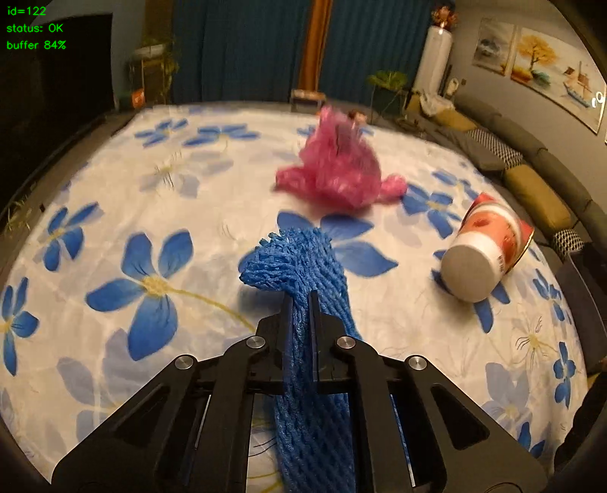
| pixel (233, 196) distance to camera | 19.9 cm |
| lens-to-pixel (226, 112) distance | 36.7 cm |
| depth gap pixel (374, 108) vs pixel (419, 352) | 89.3 cm |
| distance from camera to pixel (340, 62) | 223.7 cm |
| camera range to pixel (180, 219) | 17.1 cm |
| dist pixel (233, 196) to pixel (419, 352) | 19.2 cm |
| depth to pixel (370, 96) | 257.6 cm |
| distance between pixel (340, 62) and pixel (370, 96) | 62.5 cm |
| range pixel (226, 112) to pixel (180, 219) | 29.9 cm |
